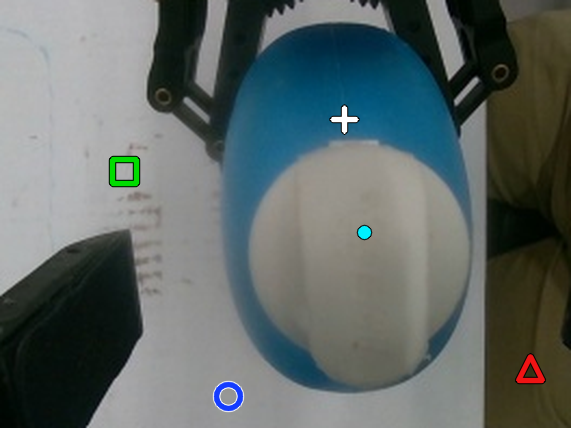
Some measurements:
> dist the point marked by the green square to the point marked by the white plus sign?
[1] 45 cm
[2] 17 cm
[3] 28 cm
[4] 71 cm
[3] 28 cm
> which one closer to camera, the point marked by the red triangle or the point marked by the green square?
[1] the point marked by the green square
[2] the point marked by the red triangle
[1] the point marked by the green square
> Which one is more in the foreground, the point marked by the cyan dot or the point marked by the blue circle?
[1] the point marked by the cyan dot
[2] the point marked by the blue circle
[1] the point marked by the cyan dot
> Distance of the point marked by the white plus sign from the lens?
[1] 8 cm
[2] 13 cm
[1] 8 cm
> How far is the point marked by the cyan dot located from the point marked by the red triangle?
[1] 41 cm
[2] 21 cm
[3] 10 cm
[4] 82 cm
[1] 41 cm
